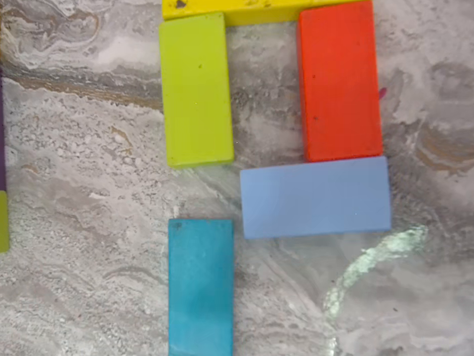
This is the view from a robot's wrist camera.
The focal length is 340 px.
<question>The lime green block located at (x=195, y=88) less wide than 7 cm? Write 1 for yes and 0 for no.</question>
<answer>1</answer>
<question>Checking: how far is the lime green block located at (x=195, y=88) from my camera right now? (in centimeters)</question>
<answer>15.0 cm.</answer>
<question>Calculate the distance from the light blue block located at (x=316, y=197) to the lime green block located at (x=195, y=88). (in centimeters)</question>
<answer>6.8 cm.</answer>
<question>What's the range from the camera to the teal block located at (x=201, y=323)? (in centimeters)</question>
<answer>15.3 cm.</answer>
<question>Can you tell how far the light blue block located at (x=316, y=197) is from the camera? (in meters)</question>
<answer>0.144 m.</answer>
